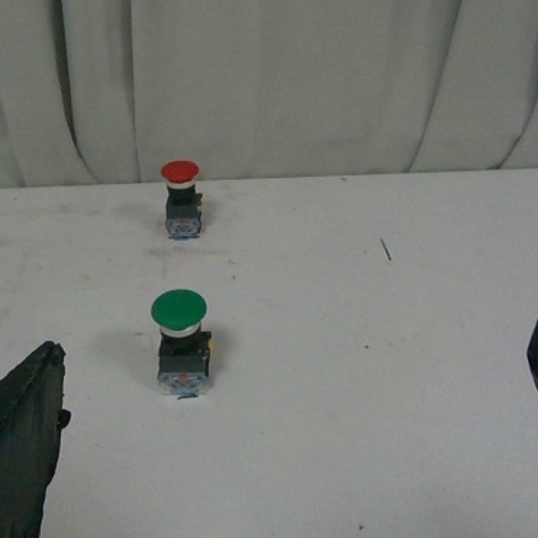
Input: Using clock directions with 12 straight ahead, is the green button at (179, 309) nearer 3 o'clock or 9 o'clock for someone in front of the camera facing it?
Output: 3 o'clock
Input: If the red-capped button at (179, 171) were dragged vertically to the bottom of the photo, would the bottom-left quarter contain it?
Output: yes
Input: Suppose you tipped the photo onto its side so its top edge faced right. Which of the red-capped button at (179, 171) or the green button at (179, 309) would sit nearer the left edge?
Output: the green button
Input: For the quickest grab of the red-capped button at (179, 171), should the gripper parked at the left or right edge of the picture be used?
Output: left
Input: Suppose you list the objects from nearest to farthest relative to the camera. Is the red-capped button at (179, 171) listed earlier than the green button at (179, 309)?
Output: no
